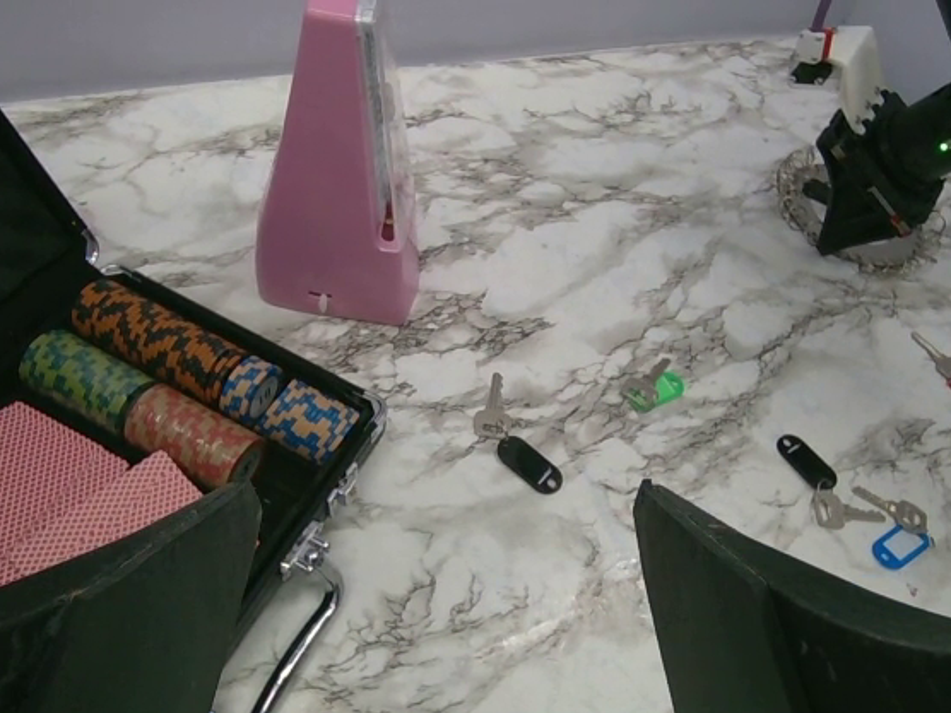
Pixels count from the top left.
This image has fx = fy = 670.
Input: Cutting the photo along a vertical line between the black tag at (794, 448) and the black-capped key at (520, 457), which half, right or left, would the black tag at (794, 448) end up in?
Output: right
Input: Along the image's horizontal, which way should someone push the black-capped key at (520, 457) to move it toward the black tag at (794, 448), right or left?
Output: right
